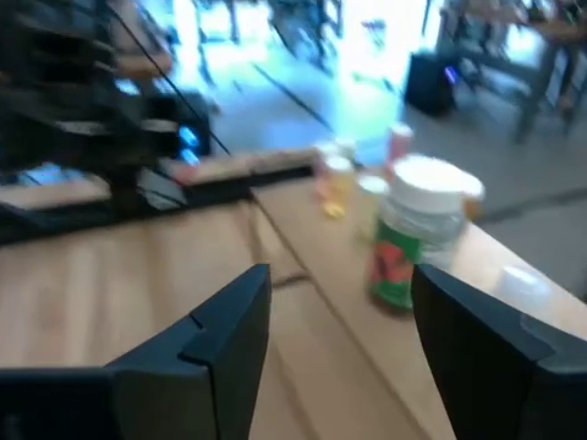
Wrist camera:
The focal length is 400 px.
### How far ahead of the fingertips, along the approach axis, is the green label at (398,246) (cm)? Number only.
15.1

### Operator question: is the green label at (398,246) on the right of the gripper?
yes

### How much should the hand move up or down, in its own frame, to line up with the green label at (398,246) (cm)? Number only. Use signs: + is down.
5.9

